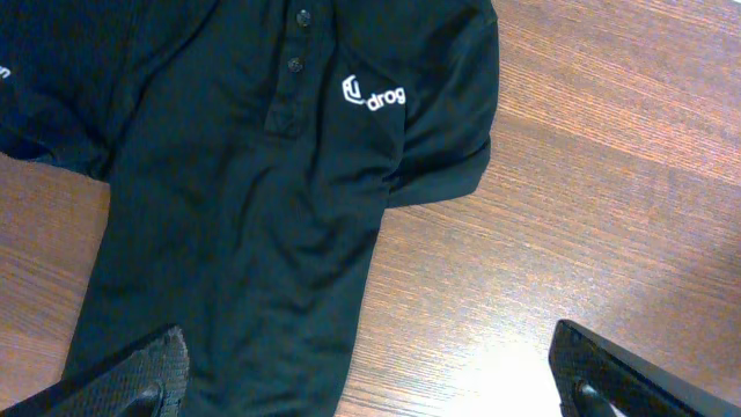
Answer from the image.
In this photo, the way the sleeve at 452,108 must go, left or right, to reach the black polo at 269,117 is left.
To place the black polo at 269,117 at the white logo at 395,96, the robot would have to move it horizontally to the right in the image.
